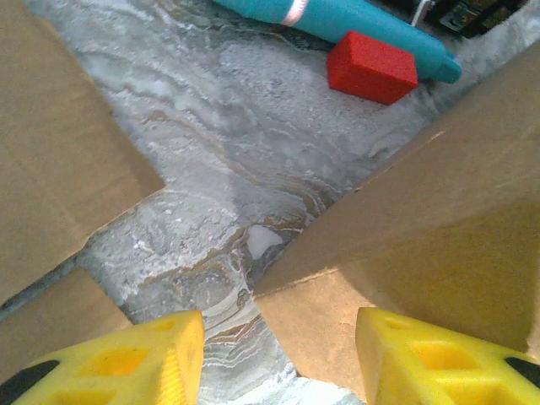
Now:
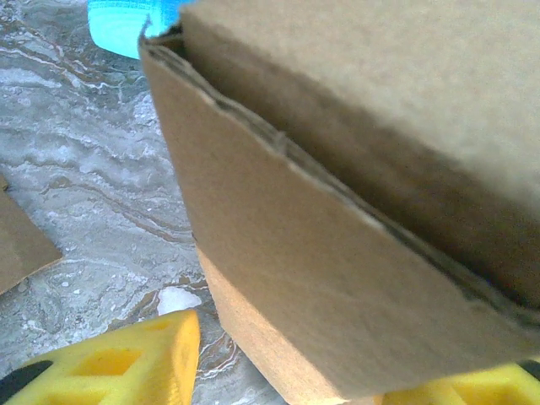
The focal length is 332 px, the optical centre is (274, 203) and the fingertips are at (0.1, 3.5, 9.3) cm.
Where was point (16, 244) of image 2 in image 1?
[131, 167]
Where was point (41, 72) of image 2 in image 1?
[134, 2]
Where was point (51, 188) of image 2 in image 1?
[150, 120]
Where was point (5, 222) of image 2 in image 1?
[117, 145]
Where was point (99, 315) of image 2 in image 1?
[199, 243]
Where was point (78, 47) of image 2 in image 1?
out of view
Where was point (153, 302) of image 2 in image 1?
[243, 237]
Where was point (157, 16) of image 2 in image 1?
out of view
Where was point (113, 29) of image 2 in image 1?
out of view
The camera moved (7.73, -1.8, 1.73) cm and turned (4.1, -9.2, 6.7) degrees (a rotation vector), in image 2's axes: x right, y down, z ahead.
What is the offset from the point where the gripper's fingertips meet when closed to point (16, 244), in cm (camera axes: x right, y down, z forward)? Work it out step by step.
Match in image 1: (131, 167)
Lens distortion: small
With the camera's turn undone = (131, 167) rotated by (-4.1, 9.2, -6.7) degrees = (189, 205)
Shift in x = 189 - 16 = 173 px
Pixels from centre = 189 - 274 = -85 px
Depth = (focal length * move right - pixels from centre * move ahead) / shift = (332 * 7.73 - (-85) * 1.73) / 173 = (2566.36 - (-147.05)) / 173 = 2713.41 / 173 = 15.7 cm
Right of the camera: about -12.4 cm
Down from the camera: about 2.0 cm
From the fingertips = (right, down, depth) - fingertips = (-12.4, 2.0, 15.7) - (0.1, 3.5, 9.3) = (-12.5, -1.5, 6.4) cm
Between the fingers? no
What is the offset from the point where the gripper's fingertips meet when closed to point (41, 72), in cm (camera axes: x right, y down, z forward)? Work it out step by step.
Match in image 1: (134, 2)
Lens distortion: small
With the camera's turn undone = (134, 2) rotated by (-4.1, 9.2, -6.7) degrees = (178, 56)
Shift in x = 178 - 41 = 137 px
Pixels from centre = 178 - 274 = -96 px
Depth = (focal length * move right - pixels from centre * move ahead) / shift = (332 * 7.73 - (-96) * 1.73) / 137 = (2566.36 - (-166.08)) / 137 = 2732.44 / 137 = 19.9 cm
Right of the camera: about -14.1 cm
Down from the camera: about -7.9 cm
From the fingertips = (right, down, depth) - fingertips = (-14.1, -7.9, 19.9) - (0.1, 3.5, 9.3) = (-14.2, -11.4, 10.6) cm
Between the fingers? no
